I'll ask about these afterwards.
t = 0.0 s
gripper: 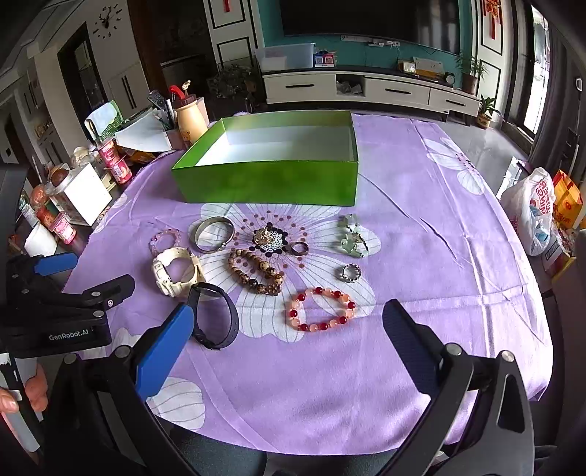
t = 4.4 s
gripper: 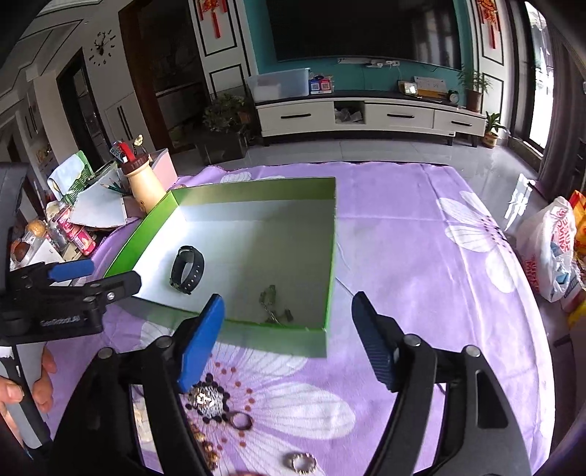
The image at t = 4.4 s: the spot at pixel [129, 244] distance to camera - 263 mm
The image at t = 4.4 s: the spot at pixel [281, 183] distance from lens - 303 mm
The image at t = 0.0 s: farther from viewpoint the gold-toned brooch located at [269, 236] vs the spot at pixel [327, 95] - The spot at pixel [327, 95]
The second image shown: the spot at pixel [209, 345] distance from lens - 90 mm
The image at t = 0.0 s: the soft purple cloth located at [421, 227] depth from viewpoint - 273 mm
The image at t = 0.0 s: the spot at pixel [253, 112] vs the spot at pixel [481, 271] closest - The spot at pixel [481, 271]
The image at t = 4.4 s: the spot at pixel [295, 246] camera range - 305 mm
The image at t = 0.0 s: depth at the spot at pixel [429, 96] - 1396 mm
